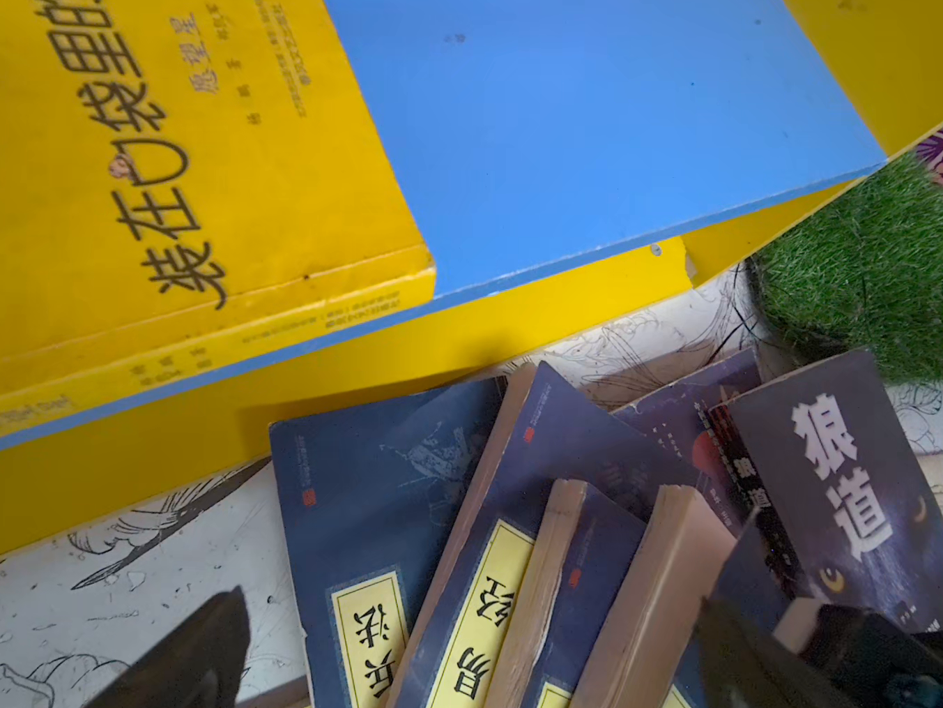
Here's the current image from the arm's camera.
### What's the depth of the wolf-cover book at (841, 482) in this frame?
around 306 mm

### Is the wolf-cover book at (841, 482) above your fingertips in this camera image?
yes

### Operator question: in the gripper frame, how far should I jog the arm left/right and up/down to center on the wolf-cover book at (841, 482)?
241 mm right, then 119 mm down

